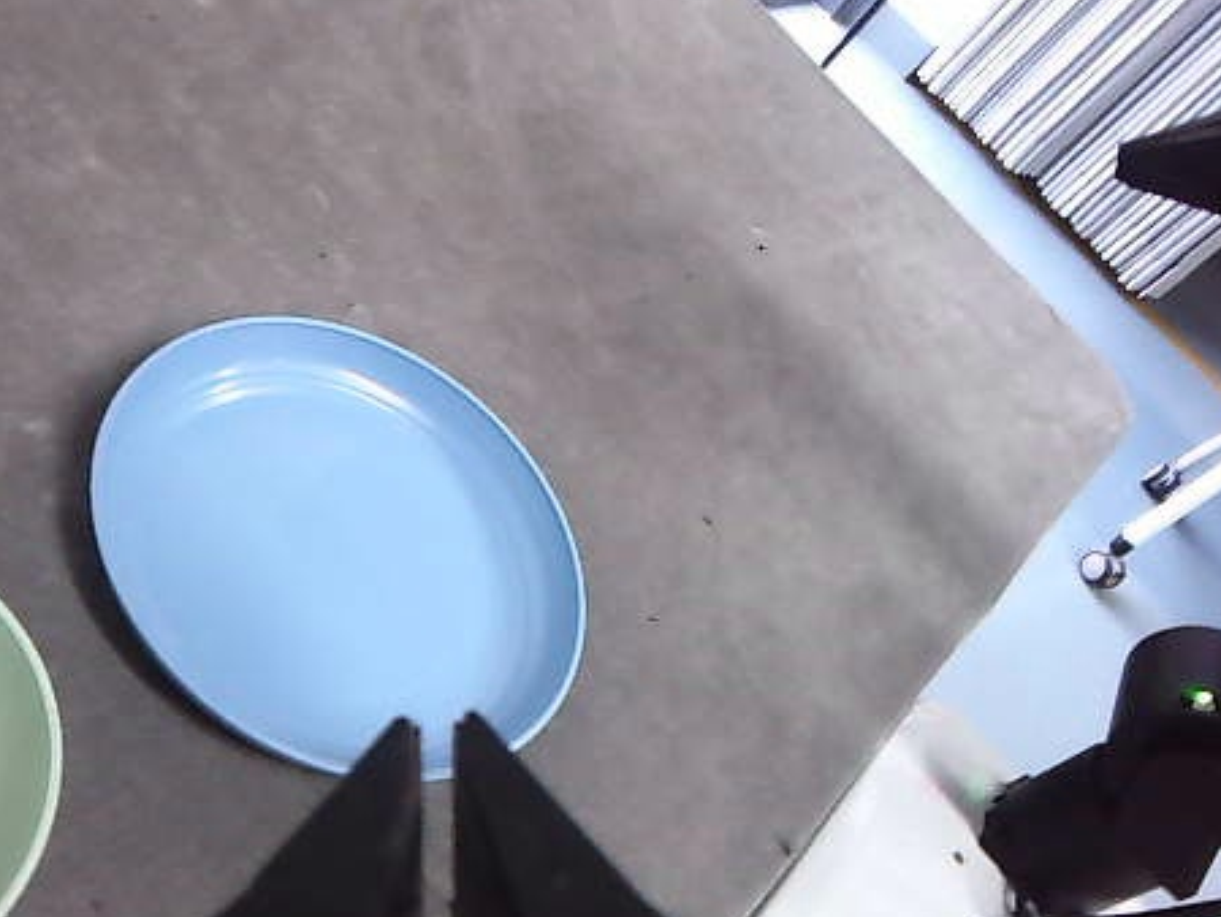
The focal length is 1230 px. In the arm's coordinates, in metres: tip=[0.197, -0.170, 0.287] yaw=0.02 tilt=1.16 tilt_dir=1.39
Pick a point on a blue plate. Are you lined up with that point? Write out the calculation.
Blue plate: pixel (340, 549)
Where the gripper would land if it went straight down: below the picture
Offset right in the picture ~ 0.072 m
Offset up in the picture ~ 0.243 m
Picture right, in the arm's axes = (cos(yaw), sin(yaw)) = (cos(0.02), sin(0.02)) = (1.000, 0.020)
Picture up, in the arm's axes = (-sin(yaw), cos(yaw)) = (-0.020, 1.000)
Move = offset right * picture right + offset up * picture up = 0.072 * (1.000, 0.020) + 0.243 * (-0.020, 1.000) = (0.067, 0.244) m
New position = tip + move = (0.197, -0.170) + (0.067, 0.244) = (0.264, 0.074) m
Distance to move = sqrt(0.067**2 + 0.244**2) = 0.253 m
Lined up (within 0.02 m)? 0.253 >= 0.02, so no
